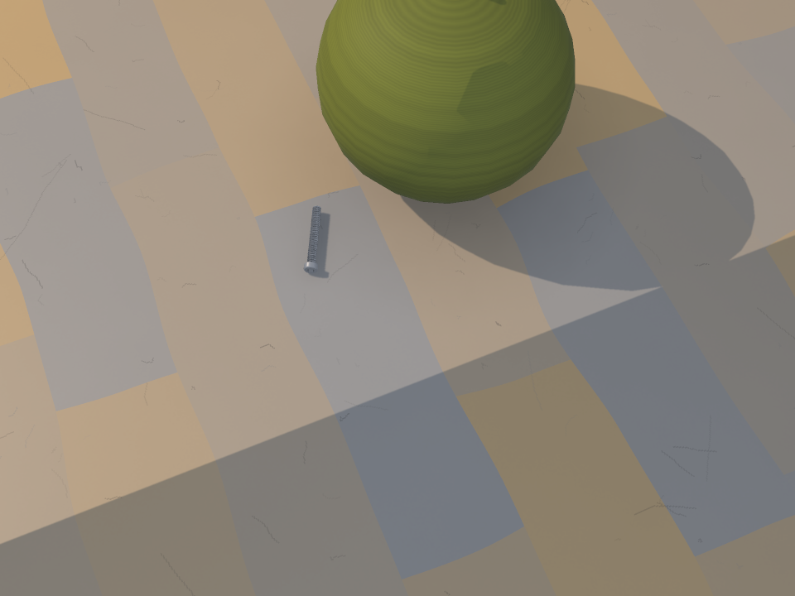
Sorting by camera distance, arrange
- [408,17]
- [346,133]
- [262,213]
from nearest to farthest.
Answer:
1. [408,17]
2. [346,133]
3. [262,213]

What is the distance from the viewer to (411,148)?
0.945 ft

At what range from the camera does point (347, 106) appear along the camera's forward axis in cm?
29.2

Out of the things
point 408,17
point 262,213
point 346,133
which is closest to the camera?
point 408,17

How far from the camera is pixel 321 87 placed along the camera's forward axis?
30.3 centimetres

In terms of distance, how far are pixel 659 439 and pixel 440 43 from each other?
13.5cm

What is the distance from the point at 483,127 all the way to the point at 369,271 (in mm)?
68

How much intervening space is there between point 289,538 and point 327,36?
0.150 metres

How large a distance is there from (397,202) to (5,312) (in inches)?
5.28

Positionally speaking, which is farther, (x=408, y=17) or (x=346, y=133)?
(x=346, y=133)

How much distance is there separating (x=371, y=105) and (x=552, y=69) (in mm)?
55

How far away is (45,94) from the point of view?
359 millimetres

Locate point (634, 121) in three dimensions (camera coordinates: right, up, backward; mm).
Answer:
(86, 64, -356)

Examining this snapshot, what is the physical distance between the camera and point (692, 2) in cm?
38.4

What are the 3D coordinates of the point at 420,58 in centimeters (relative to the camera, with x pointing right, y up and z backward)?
(0.6, 6.8, -27.7)

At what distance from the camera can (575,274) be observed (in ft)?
1.067

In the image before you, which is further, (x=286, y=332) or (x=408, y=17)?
(x=286, y=332)

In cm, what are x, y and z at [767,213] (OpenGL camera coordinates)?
(12.7, 2.9, -33.7)

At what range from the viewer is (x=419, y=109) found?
11.03 inches

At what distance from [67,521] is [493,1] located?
195mm

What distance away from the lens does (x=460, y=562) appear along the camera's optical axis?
0.280m

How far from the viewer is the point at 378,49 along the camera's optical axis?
0.922 ft

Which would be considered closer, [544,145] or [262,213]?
[544,145]
